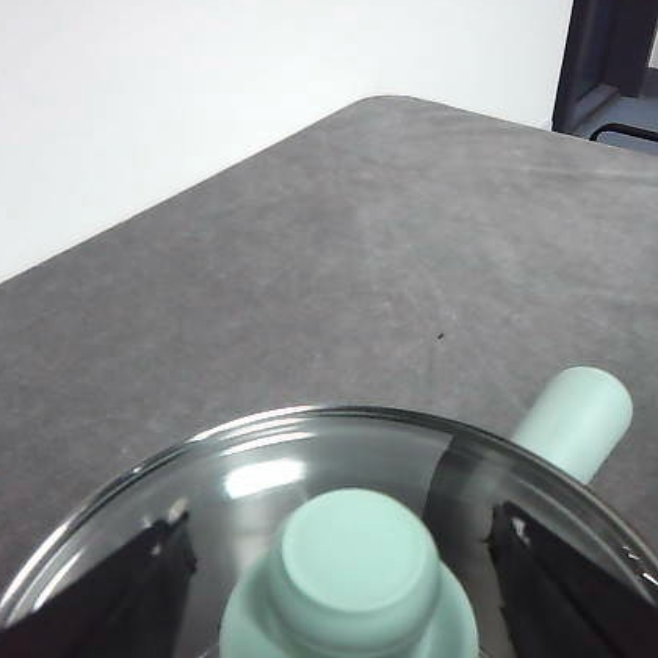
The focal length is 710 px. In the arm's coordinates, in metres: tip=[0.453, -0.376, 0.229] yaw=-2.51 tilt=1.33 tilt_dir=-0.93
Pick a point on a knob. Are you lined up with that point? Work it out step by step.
Knob: pixel (350, 618)
Going straight down, the gripper lands at: (350, 538)
Gap right in the picture ≈ 0.000 m
Gap up in the picture ≈ -0.014 m
Picture right, in the arm's axes = (cos(yaw), sin(yaw)) = (cos(-2.51), sin(-2.51)) = (-0.807, -0.590)
Picture up, in the arm's axes = (-sin(yaw), cos(yaw)) = (0.590, -0.807)
Move = gap right * picture right + gap up * picture up = 0.000 * (-0.807, -0.590) + (-0.014) * (0.590, -0.807) = (-0.008, 0.011) m
Goal = tip + move = (0.453, -0.376) + (-0.008, 0.011) = (0.445, -0.365) m
Distance to move = sqrt((-0.008)^2 + 0.011^2) = 0.014 m
Lined up (within 0.02 m)? 0.014 < 0.02, so yes
